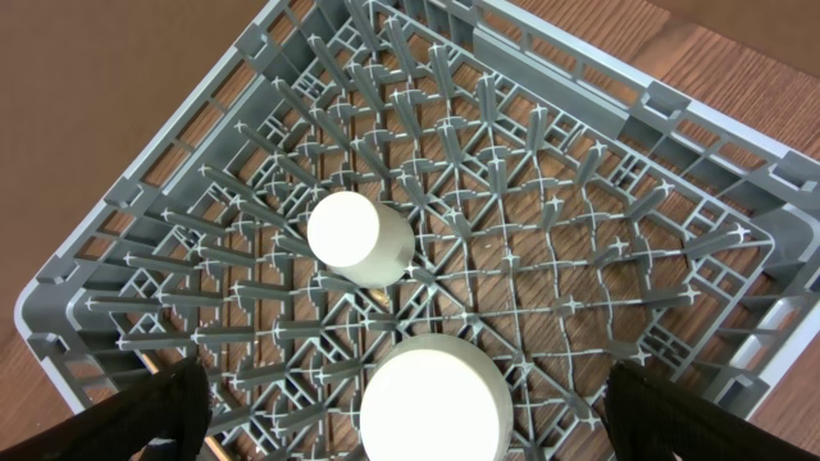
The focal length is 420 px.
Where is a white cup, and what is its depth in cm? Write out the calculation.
Pixel: (349, 236)
Opposite edges: (342, 276), (378, 202)
Span in pixels = sqrt((378 - 342)^2 + (276 - 202)^2) = 82 px
Real span: about 6.3 cm
Depth = focal length * real span / span in pixels = 420 * 6.3 / 82 = 32.3 cm
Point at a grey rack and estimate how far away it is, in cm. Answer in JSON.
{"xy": [578, 256], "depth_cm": 37.2}
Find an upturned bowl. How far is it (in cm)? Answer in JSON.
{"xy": [433, 404], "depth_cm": 28.5}
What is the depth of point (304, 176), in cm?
40.4
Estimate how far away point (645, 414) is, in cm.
8.0
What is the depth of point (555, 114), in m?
0.394
